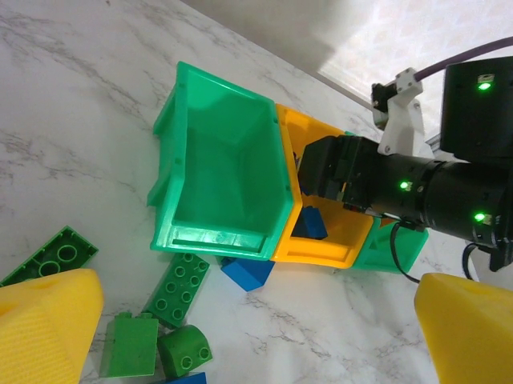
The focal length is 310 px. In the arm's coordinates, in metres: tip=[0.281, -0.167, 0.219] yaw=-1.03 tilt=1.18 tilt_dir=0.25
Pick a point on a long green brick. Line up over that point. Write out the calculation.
Long green brick: at (170, 302)
Where the gripper would land: (117, 342)
Error right in the image ≈ 0.038 m
Error up in the image ≈ 0.036 m
Image right, in the arm's axes = (cos(yaw), sin(yaw)) = (cos(-1.03), sin(-1.03)) = (0.515, -0.857)
Image up, in the arm's axes = (-sin(yaw), cos(yaw)) = (0.857, 0.515)
Move = error right · image right + error up · image up = 0.038 · (0.515, -0.857) + 0.036 · (0.857, 0.515) = (0.050, -0.014) m
Target = tip + move = (0.281, -0.167) + (0.050, -0.014) = (0.331, -0.181) m
Length of the move = √(0.050² + (-0.014)²) = 0.052 m
Lined up already (within 0.02 m)? 0.052 ≥ 0.02, so no
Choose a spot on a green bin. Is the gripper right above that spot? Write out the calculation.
Green bin: at (220, 195)
Where the gripper would land: (117, 342)
Error right in the image ≈ 0.080 m
Error up in the image ≈ 0.163 m
Image right, in the arm's axes = (cos(yaw), sin(yaw)) = (cos(-1.03), sin(-1.03)) = (0.515, -0.857)
Image up, in the arm's axes = (-sin(yaw), cos(yaw)) = (0.857, 0.515)
Move = error right · image right + error up · image up = 0.080 · (0.515, -0.857) + 0.163 · (0.857, 0.515) = (0.181, 0.015) m
Target = tip + move = (0.281, -0.167) + (0.181, 0.015) = (0.462, -0.152) m
Length of the move = √(0.181² + 0.015²) = 0.182 m
Lined up (within 0.02 m)? 0.182 ≥ 0.02, so no
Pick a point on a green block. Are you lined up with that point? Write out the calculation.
Green block: at (129, 356)
Where the gripper would land: (117, 342)
Error right in the image ≈ 0.011 m
Error up in the image ≈ -0.008 m
Image right, in the arm's axes = (cos(yaw), sin(yaw)) = (cos(-1.03), sin(-1.03)) = (0.515, -0.857)
Image up, in the arm's axes = (-sin(yaw), cos(yaw)) = (0.857, 0.515)
Move = error right · image right + error up · image up = 0.011 · (0.515, -0.857) + (-0.008) · (0.857, 0.515) = (-0.001, -0.014) m
Target = tip + move = (0.281, -0.167) + (-0.001, -0.014) = (0.280, -0.181) m
Length of the move = √((-0.001)² + (-0.014)²) = 0.014 m
Lined up (within 0.02 m)? 0.014 < 0.02, so yes
